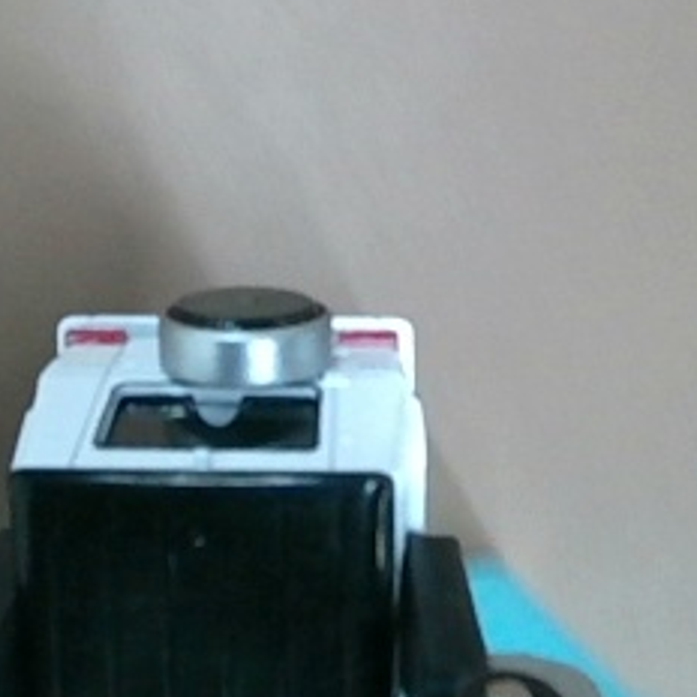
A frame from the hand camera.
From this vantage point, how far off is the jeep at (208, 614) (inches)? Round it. 5 inches
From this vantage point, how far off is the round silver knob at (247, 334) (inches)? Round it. 6 inches
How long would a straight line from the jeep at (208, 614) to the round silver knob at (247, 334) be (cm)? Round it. 3 centimetres
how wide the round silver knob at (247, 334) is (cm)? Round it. 2 centimetres
